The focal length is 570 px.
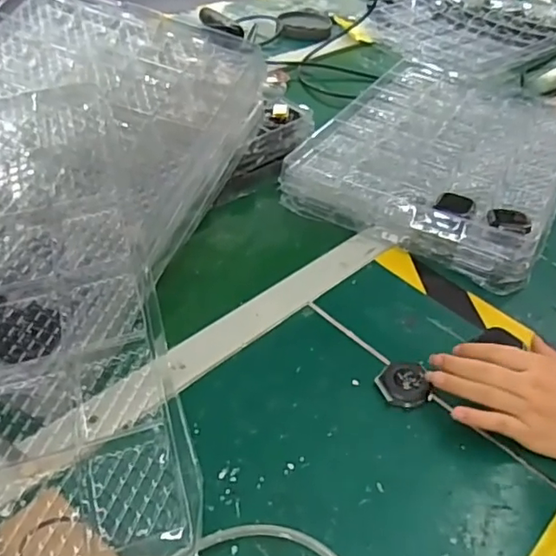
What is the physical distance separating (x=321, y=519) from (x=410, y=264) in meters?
0.307

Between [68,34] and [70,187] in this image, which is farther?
[68,34]

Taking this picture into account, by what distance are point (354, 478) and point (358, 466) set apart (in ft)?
0.035

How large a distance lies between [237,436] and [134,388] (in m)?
0.099

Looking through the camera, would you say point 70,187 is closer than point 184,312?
Yes

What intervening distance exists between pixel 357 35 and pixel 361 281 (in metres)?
0.728

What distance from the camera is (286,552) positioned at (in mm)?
402

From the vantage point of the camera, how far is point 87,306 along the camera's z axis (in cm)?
45.4

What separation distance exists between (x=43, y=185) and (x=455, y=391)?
0.414m

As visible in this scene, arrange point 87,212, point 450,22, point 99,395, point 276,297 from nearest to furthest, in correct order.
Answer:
1. point 99,395
2. point 87,212
3. point 276,297
4. point 450,22

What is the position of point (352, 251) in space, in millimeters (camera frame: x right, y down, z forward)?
(86, -30, 648)

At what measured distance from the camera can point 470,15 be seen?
1.251 meters

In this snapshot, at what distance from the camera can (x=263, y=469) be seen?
44.8 centimetres

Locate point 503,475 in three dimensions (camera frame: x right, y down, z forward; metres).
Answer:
(0.179, 0.156, 0.450)

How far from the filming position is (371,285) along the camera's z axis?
23.98 inches

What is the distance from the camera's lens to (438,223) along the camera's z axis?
2.055 feet

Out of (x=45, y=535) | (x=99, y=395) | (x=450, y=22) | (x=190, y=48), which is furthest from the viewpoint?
(x=450, y=22)

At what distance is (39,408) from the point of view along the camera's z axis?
407 millimetres

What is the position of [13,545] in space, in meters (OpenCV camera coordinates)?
(-0.161, 0.163, 0.358)

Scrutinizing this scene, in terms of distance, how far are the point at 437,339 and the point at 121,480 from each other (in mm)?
320

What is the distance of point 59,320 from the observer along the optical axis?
448 mm

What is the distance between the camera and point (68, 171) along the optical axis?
0.548 metres

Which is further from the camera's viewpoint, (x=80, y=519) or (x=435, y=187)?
(x=435, y=187)
